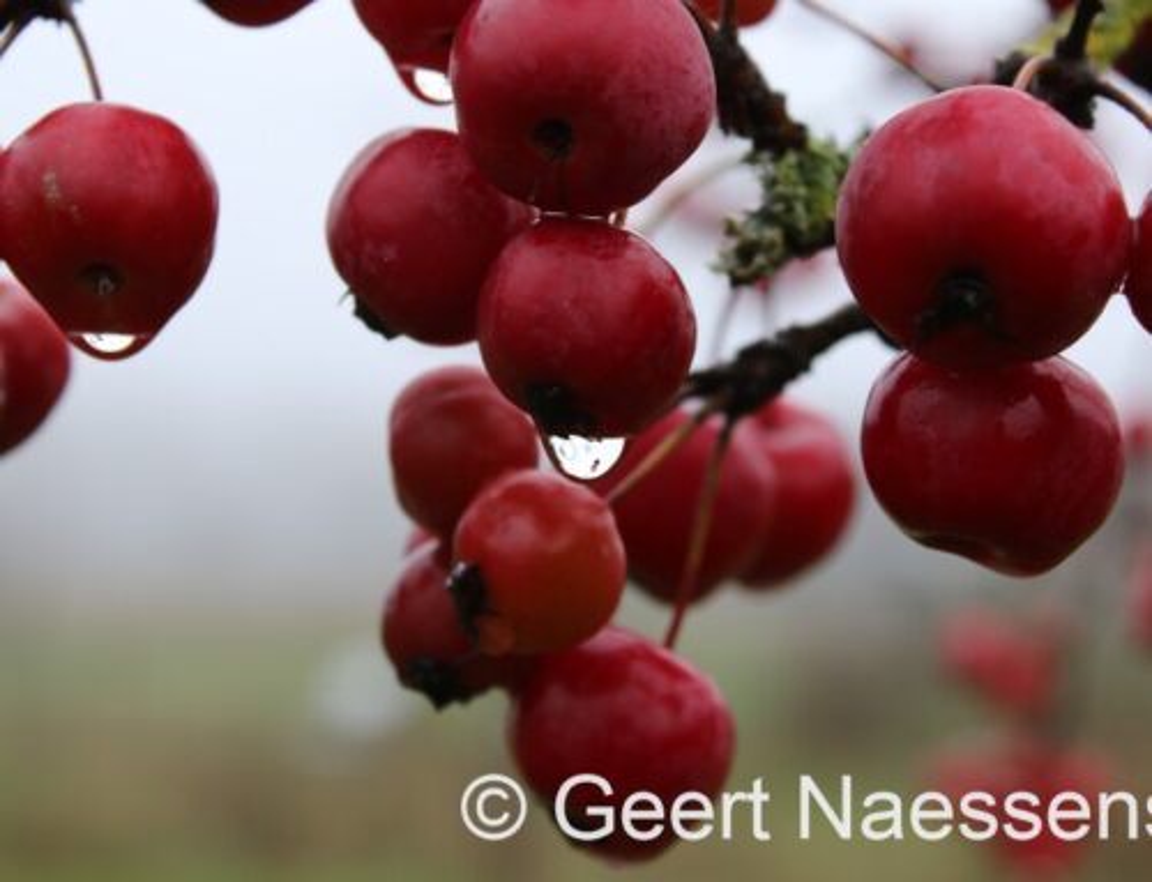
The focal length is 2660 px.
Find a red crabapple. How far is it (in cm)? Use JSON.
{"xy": [982, 229], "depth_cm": 18.5}
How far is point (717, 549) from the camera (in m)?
0.259
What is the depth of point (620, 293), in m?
0.193
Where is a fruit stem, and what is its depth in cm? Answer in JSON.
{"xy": [699, 535], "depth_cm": 24.8}
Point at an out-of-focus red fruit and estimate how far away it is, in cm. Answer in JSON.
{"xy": [620, 733], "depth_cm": 23.2}
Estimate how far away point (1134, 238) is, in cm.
19.0
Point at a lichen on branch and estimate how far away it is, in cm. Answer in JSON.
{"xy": [786, 210], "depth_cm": 23.1}
